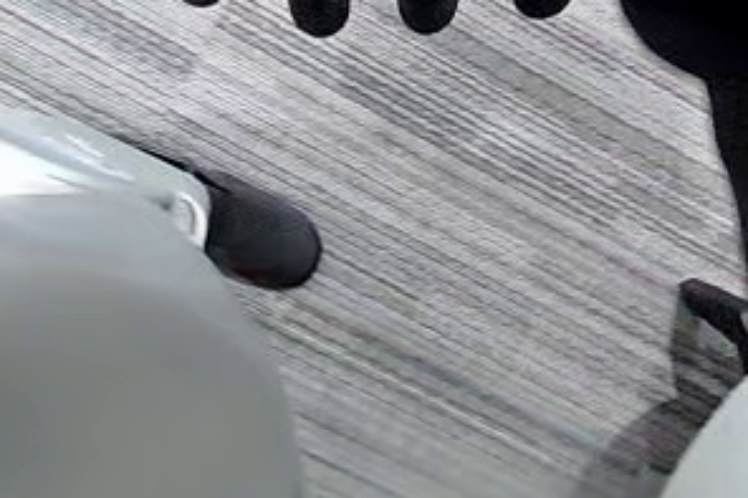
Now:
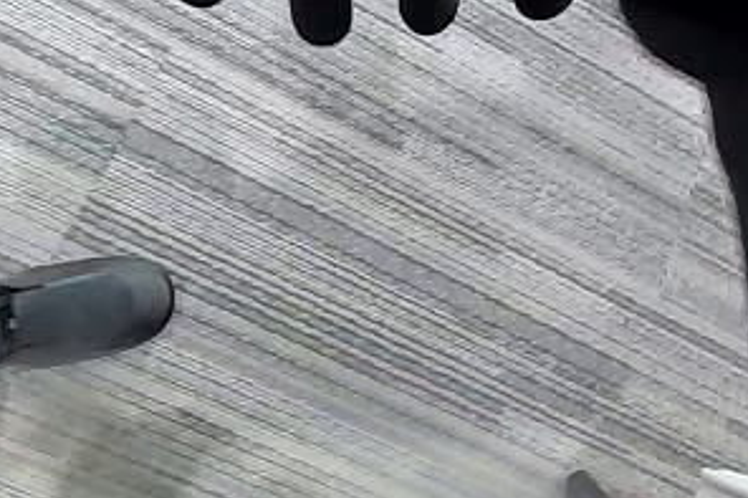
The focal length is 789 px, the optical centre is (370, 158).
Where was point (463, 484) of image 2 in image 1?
[577, 280]
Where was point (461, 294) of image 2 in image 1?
[578, 106]
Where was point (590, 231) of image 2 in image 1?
hidden
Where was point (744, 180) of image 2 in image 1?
on the gripper
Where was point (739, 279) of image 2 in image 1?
out of view
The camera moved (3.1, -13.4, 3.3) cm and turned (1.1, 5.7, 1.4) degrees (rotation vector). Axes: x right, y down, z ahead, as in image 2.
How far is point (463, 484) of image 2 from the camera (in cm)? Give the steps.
Match in image 1: (577, 280)
Lens distortion: small
Corrected for the turn = (577, 280) rotated by (-1.1, -5.7, -1.4) degrees = (499, 289)
Disparity in y = 289 − 484 = -195 px
Pixels from centre = 289 − 158 = 131 px
Depth = (focal length × move down − pixels from centre × move ahead) ÷ disparity = (789 × (-13.4) − 131 × 3.3) ÷ (-195) = (-10572.6 − 432.3) ÷ (-195) = -11004.9 ÷ (-195) = 56.4 cm
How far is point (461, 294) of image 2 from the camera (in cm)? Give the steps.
Match in image 1: (578, 106)
Lens distortion: small
Corrected for the turn = (578, 106) rotated by (-1.1, -5.7, -1.4) degrees = (495, 118)
Disparity in y = 118 − 294 = -176 px
Pixels from centre = 118 − 158 = -40 px
Depth = (focal length × move down − pixels from centre × move ahead) ÷ disparity = (789 × (-13.4) − (-40) × 3.3) ÷ (-176) = (-10572.6 − (-132)) ÷ (-176) = -10440.6 ÷ (-176) = 59.3 cm
